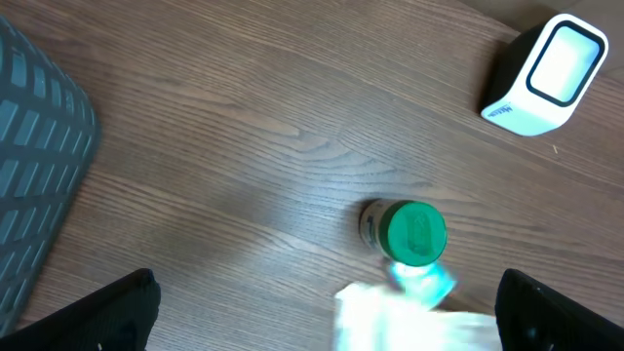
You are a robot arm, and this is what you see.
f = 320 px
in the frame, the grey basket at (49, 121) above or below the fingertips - above
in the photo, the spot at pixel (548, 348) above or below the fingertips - below
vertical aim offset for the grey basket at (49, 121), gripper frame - 0.009 m up
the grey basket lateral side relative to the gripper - left
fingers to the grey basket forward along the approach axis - 0.146 m
